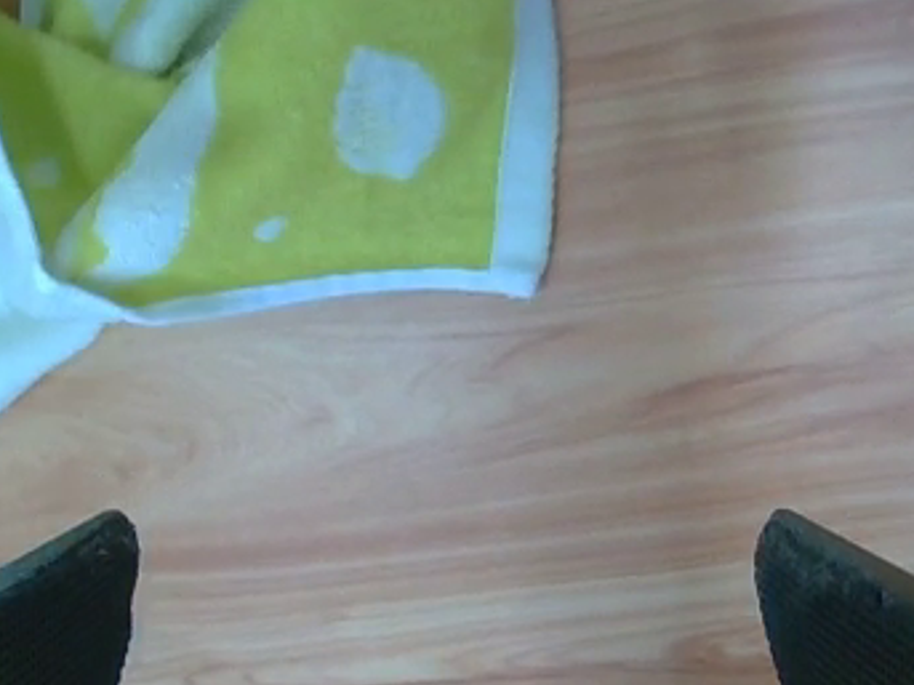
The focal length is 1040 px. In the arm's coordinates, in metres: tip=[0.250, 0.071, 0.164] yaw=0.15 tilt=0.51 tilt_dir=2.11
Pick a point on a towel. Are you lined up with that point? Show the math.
Towel: pixel (267, 86)
Where the gripper would land: (569, 253)
Offset right in the image ≈ -0.066 m
Offset up in the image ≈ 0.048 m
Image right, in the arm's axes = (cos(yaw), sin(yaw)) = (cos(0.15), sin(0.15)) = (0.989, 0.149)
Image up, in the arm's axes = (-sin(yaw), cos(yaw)) = (-0.149, 0.989)
Move = offset right * image right + offset up * image up = -0.066 * (0.989, 0.149) + 0.048 * (-0.149, 0.989) = (-0.072, 0.038) m
Goal = tip + move = (0.250, 0.071) + (-0.072, 0.038) = (0.178, 0.109) m
Length of the move = sqrt((-0.072)^2 + 0.038^2) = 0.081 m
Lined up (within 0.02 m)? 0.081 >= 0.02, so no
